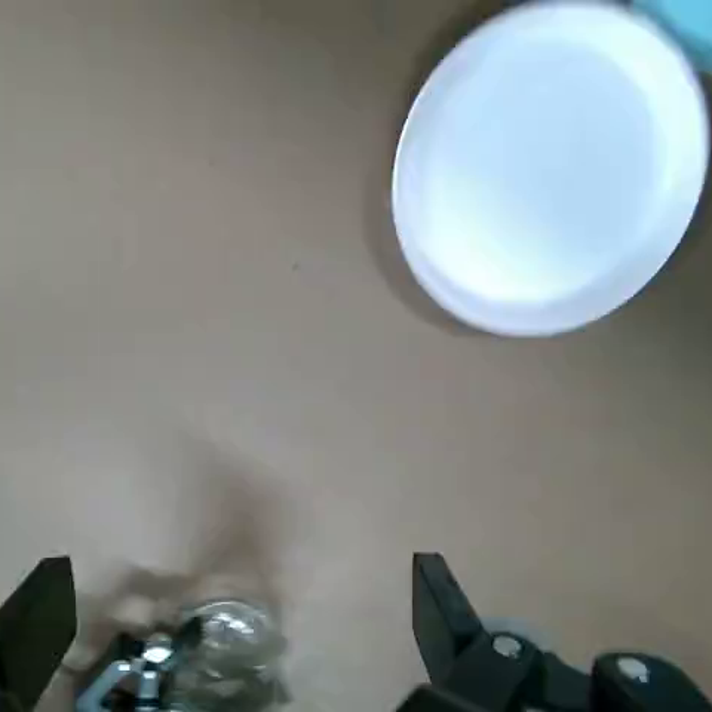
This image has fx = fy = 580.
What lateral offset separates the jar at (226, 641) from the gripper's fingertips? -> left by 3.5 centimetres
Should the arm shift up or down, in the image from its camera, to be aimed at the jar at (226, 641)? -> down
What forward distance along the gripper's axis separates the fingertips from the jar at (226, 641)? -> about 27.5 centimetres
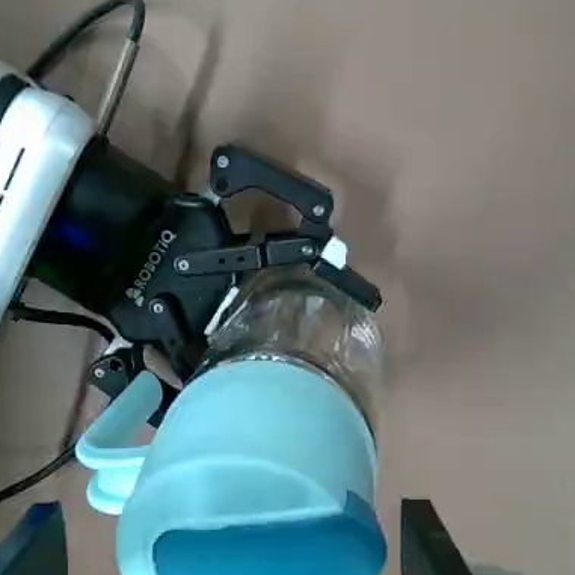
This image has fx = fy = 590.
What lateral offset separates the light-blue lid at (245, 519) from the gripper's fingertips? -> right by 0.3 centimetres
